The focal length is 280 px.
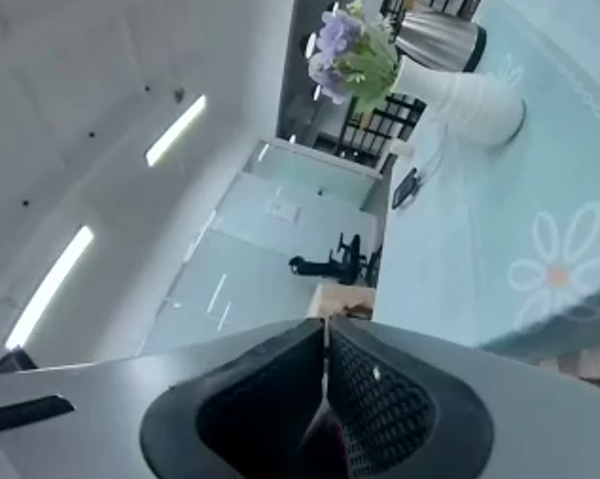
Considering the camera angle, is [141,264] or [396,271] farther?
[141,264]

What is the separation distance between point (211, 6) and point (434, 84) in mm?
4356

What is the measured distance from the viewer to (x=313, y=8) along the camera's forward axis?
3.816m

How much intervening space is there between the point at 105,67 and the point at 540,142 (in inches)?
152.07

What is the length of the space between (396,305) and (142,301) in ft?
11.717

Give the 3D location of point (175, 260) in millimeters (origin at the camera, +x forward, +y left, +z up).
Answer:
(3711, 1646, -308)

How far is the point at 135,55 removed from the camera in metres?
2.875

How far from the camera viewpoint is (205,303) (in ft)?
11.455

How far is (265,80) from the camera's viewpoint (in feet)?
13.499

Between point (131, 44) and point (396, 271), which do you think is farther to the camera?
point (131, 44)

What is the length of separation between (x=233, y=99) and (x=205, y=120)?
2.027ft

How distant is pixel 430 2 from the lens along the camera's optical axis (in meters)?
2.596

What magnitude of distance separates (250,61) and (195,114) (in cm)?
137.3

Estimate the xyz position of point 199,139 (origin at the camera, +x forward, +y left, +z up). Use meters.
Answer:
(4.507, 1.717, 1.635)

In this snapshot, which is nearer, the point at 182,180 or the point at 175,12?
the point at 175,12

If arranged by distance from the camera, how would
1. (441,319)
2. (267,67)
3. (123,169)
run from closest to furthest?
(441,319), (123,169), (267,67)

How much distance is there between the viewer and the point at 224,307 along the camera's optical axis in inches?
137.38

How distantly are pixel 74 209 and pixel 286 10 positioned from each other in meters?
3.662

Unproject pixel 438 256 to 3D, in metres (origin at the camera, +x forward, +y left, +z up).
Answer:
(0.505, -0.257, -0.038)

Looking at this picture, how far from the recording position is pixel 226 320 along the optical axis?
3414mm

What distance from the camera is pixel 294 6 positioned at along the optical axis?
303.3 centimetres

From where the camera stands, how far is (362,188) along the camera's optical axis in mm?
4590

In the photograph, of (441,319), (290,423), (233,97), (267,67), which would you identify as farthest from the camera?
(233,97)
